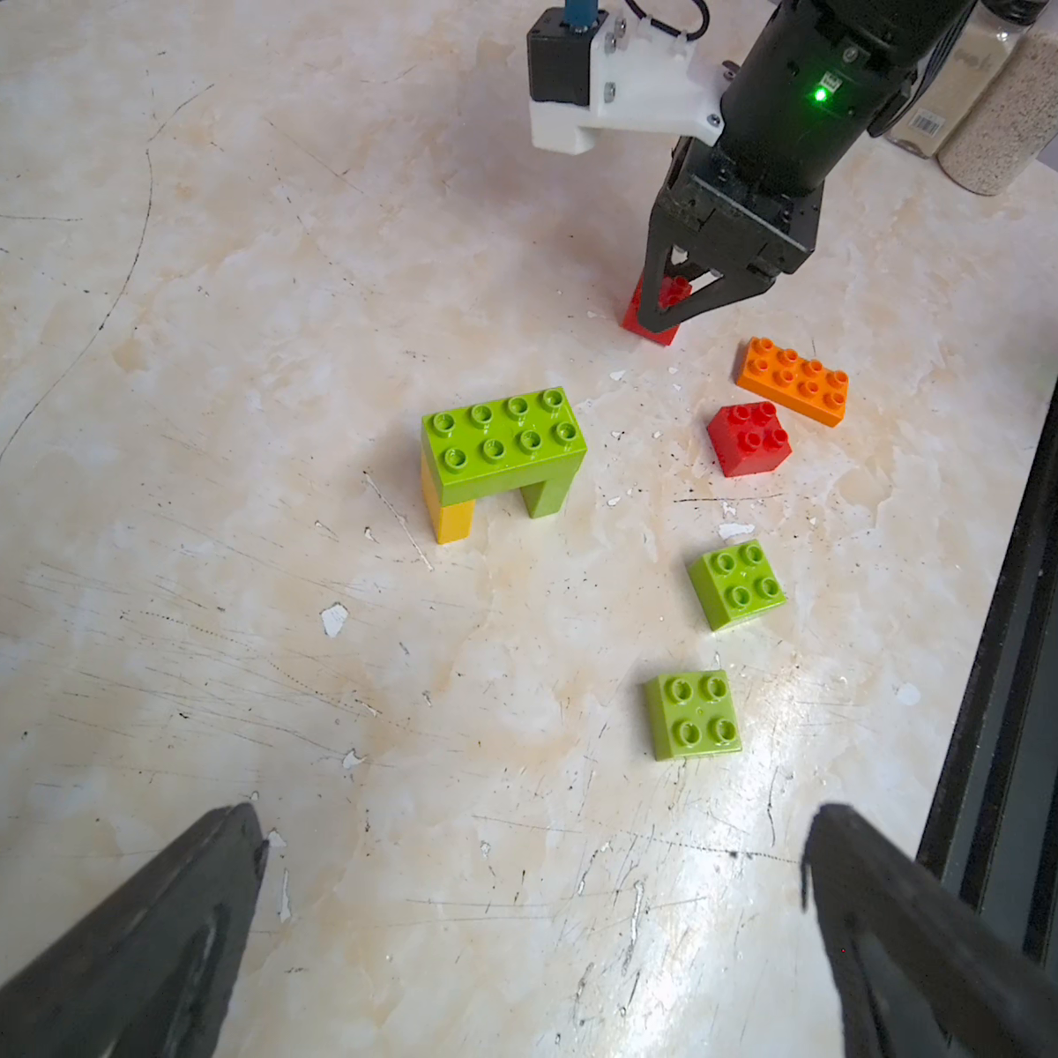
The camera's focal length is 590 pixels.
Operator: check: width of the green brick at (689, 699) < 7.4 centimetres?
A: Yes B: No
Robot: A
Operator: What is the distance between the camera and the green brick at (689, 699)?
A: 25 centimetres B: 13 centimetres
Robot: A
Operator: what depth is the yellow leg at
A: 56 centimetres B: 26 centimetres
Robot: B
